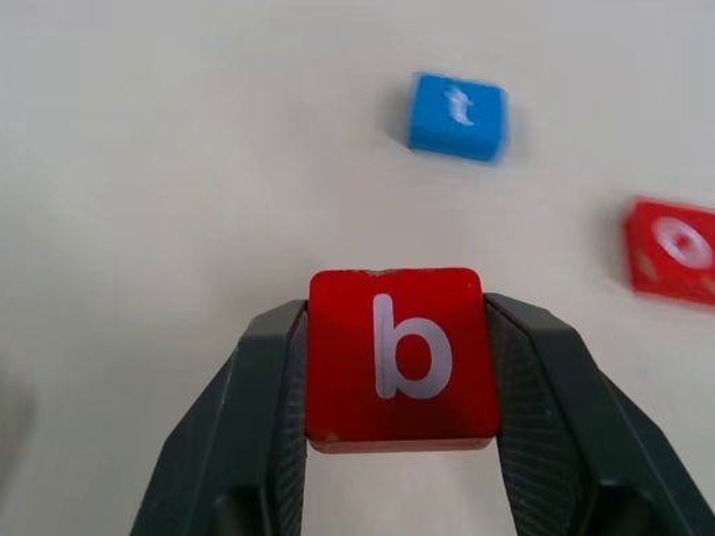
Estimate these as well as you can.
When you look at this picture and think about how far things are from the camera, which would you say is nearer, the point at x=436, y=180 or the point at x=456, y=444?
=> The point at x=456, y=444.
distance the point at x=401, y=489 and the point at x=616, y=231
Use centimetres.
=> 10.6 cm.
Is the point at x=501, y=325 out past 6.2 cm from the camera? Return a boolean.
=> True
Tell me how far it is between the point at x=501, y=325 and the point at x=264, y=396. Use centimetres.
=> 4.3 cm.
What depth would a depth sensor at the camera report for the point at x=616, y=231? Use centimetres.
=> 16.2 cm.
